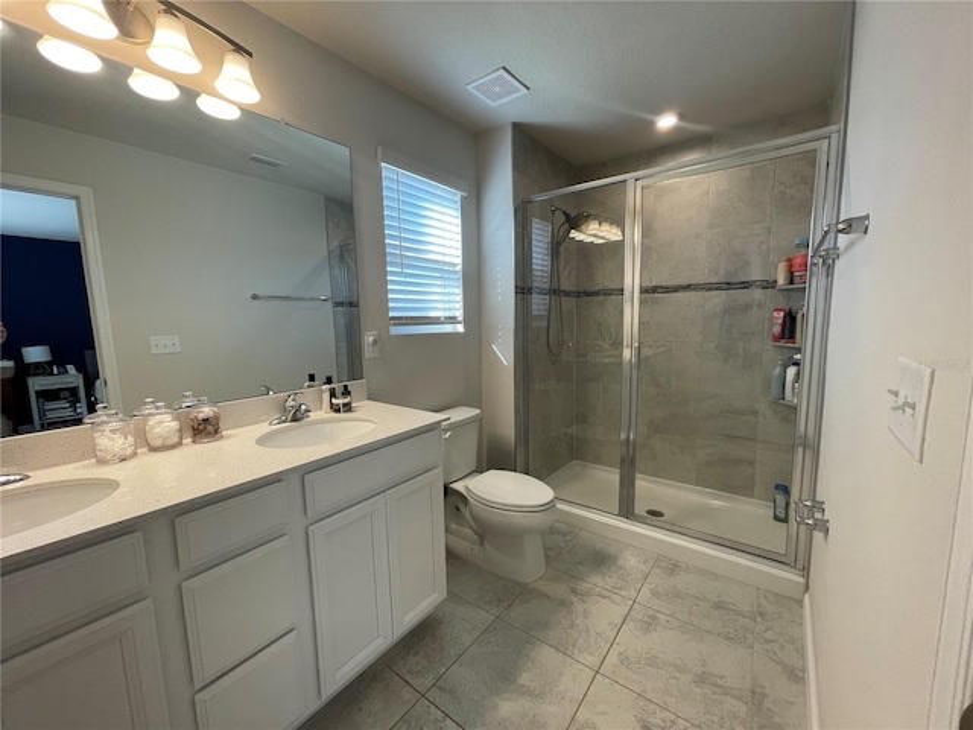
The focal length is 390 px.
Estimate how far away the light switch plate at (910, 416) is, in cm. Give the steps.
Edges: (923, 363), (910, 457)
Physical span ≈ 12.8 cm
Apparent span = √((923 - 910)² + (457 - 363)²) = 95 px
Depth = focal length · physical span / apparent span = 390 · 12.8 / 95 = 52.5 cm
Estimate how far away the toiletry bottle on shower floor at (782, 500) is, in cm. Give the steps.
Edges: (781, 482), (781, 522)
Physical span ≈ 23.2 cm
Apparent span = 522 - 482 = 40 px
Depth = focal length · physical span / apparent span = 390 · 23.2 / 40 = 226.2 cm
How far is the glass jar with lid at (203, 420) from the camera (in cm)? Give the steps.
Edges: (203, 397), (203, 442)
Physical span ≈ 15.2 cm
Apparent span = 442 - 397 = 45 px
Depth = focal length · physical span / apparent span = 390 · 15.2 / 45 = 131.7 cm
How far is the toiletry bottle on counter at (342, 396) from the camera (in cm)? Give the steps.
Edges: (342, 384), (342, 413)
Physical span ≈ 12.6 cm
Apparent span = 413 - 384 = 29 px
Depth = focal length · physical span / apparent span = 390 · 12.6 / 29 = 169.4 cm
